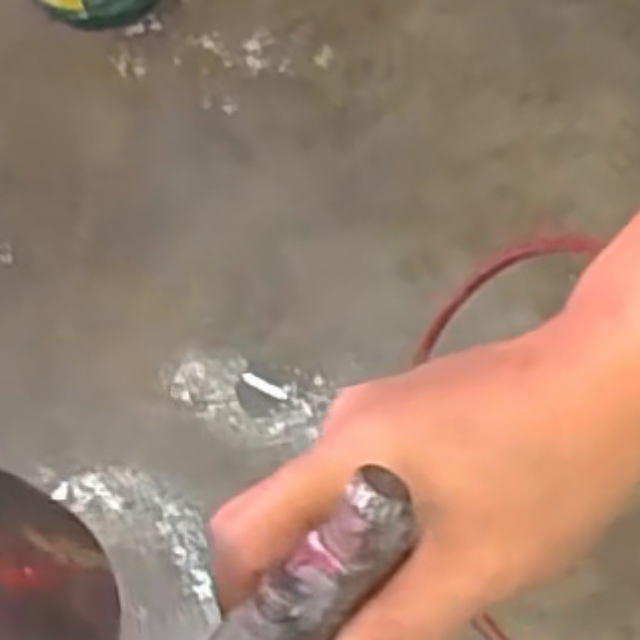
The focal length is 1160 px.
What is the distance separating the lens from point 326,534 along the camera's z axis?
0.291 meters

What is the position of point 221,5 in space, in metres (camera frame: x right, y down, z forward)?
(-0.109, -0.352, 1.304)

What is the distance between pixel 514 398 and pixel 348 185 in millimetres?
923

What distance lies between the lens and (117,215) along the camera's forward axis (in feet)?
4.047

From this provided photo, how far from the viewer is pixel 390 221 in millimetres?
1211

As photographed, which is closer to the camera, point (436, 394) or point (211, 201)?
point (436, 394)

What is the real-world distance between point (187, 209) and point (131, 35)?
0.749ft

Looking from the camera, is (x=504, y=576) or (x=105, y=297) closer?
(x=504, y=576)

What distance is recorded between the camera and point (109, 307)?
1193 millimetres

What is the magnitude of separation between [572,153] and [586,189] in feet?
0.133

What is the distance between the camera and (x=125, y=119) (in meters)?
1.277

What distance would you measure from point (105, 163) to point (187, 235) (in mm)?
124

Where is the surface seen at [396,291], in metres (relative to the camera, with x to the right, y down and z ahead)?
(0.079, -0.029, 1.198)

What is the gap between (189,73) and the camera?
4.227 ft

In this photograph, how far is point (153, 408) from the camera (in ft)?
3.848

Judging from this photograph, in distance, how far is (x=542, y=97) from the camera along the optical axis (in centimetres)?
121.8

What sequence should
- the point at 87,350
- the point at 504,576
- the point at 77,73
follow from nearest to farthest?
1. the point at 504,576
2. the point at 87,350
3. the point at 77,73

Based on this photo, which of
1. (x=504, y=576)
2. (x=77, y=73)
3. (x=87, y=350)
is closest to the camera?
(x=504, y=576)

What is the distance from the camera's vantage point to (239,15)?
129.6 cm

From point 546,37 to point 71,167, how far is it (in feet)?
1.738

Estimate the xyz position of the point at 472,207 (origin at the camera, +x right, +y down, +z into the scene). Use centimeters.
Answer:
(16.0, -11.8, 120.8)

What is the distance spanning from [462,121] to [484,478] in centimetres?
95.6
